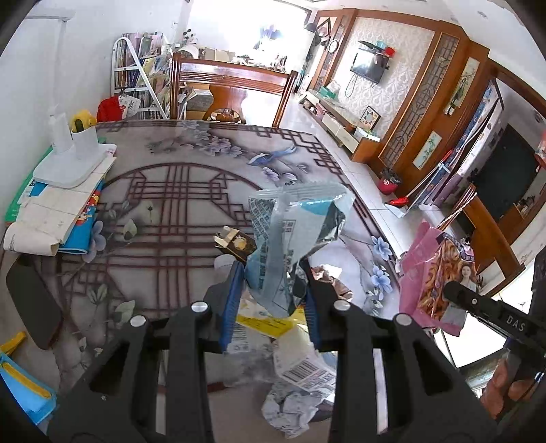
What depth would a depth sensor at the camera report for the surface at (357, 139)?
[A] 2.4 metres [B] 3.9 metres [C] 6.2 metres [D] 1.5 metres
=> [A] 2.4 metres
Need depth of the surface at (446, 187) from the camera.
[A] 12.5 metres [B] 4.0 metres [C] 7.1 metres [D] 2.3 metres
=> [D] 2.3 metres
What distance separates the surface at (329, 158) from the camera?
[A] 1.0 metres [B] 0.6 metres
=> [B] 0.6 metres
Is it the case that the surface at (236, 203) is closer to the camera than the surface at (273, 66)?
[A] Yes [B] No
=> [A] Yes
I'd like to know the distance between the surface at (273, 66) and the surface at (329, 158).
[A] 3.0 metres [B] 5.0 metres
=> [B] 5.0 metres
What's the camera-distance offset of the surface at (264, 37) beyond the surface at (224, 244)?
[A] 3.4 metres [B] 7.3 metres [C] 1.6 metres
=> [A] 3.4 metres
